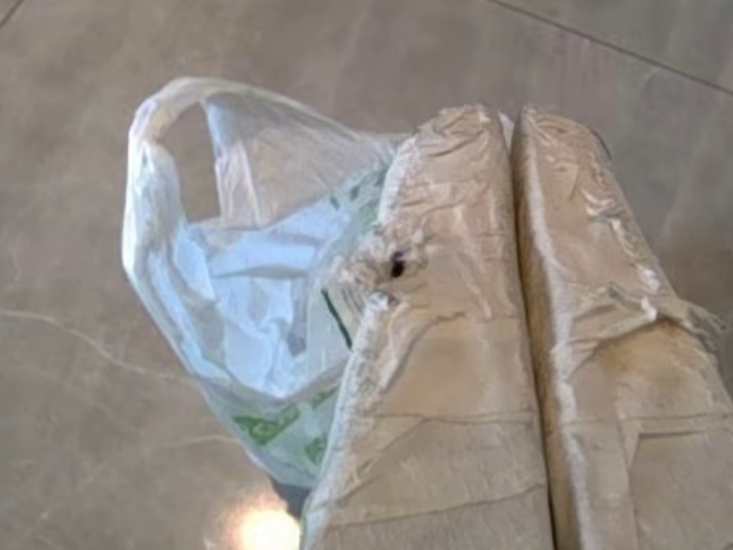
### What's the distance to the spot at (670, 132) from the camera position? Give it in centimetres.
Somewhere near 84.4 centimetres.

### What's the distance to the spot at (645, 159) from the camera position? Give it in centimetres.
Somewhere near 83.4 centimetres.

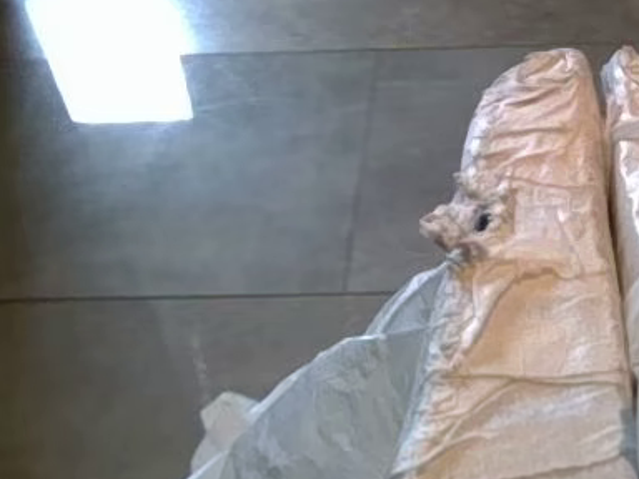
### What's the distance to the spot at (198, 22) from the camera position? Give it in centimetres.
Somewhere near 134.7 centimetres.

### What's the distance to the spot at (287, 281) from the camera position? Give it in centimetres.
Somewhere near 103.4 centimetres.

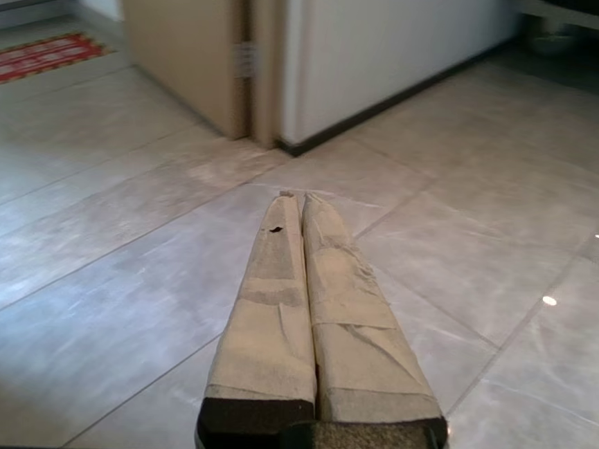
### What's the distance to the spot at (458, 24) from the camera position? Give it in centimetres.
Somewhere near 179.7 centimetres.

### What's the distance to the spot at (316, 175) from the camera position? Give it in centimetres.
Somewhere near 136.9 centimetres.

